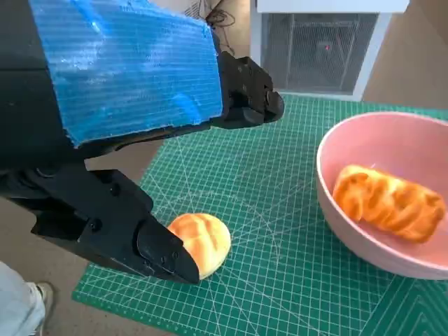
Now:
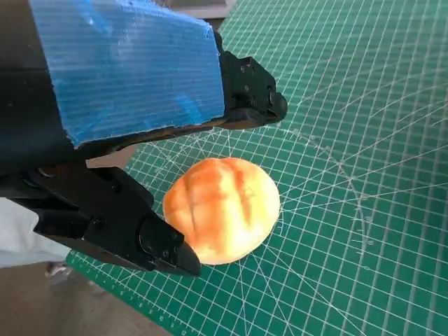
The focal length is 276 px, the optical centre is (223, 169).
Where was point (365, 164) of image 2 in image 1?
[275, 215]
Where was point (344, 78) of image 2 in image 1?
[259, 164]
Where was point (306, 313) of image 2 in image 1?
[251, 301]
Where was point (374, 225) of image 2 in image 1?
[281, 248]
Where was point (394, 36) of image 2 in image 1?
[284, 140]
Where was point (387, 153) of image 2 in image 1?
[285, 208]
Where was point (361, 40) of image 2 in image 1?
[267, 141]
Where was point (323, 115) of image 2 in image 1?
[249, 186]
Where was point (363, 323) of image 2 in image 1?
[280, 300]
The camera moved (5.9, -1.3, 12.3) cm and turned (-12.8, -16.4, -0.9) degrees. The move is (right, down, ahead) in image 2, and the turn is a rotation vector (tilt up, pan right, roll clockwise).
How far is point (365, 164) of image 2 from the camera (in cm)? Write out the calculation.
In image 1: (275, 215)
Lens distortion: small
Corrected for the turn = (275, 215) rotated by (12.8, 16.4, 0.9) degrees = (363, 156)
Disparity in y = 156 − 164 = -8 px, too small to triangulate
Depth by eye ≈ 19.9 cm
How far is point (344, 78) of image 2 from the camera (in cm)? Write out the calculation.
In image 1: (259, 164)
Lens distortion: small
Corrected for the turn = (259, 164) rotated by (12.8, 16.4, 0.9) degrees = (348, 99)
Disparity in y = 99 − 78 = 21 px
Pixels from centre = 99 − 169 = -70 px
Depth = (focal length × move down − pixels from centre × move ahead) ÷ disparity = (276 × (-1.3) − (-70) × 12.3) ÷ 21 = (-358.8 − (-861)) ÷ 21 = 502.2 ÷ 21 = 23.9 cm
